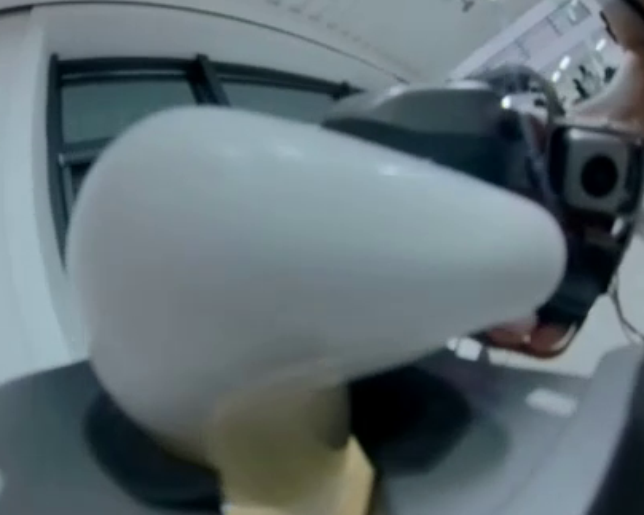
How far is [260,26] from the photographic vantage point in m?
1.118

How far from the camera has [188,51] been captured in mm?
1017

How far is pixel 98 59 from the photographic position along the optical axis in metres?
0.692

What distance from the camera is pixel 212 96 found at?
3.738ft

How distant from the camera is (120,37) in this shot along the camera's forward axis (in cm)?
67.0

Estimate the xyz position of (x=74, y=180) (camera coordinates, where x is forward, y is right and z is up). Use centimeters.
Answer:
(62.3, -98.8, 26.9)

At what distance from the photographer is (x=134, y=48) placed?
2.580ft

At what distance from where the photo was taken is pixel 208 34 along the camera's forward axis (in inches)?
38.33

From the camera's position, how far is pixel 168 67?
3.326ft

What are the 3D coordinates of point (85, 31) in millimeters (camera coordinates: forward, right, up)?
(506, -1172, 1121)

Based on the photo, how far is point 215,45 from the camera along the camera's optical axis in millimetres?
1075

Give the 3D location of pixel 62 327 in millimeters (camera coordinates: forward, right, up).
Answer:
(404, -638, -219)
